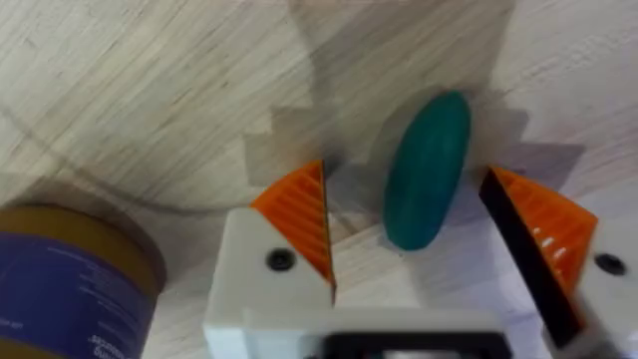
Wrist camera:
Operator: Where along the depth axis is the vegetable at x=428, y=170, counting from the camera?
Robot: Estimated at 16.0 centimeters.
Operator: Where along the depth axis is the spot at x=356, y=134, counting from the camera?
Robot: Estimated at 18.2 centimeters.
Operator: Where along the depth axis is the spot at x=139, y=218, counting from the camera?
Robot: Estimated at 21.7 centimeters.
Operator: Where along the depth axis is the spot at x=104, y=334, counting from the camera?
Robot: Estimated at 18.5 centimeters.
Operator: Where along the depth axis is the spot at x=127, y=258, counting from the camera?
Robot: Estimated at 21.6 centimeters.
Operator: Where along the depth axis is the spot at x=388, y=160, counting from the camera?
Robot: Estimated at 19.0 centimeters.
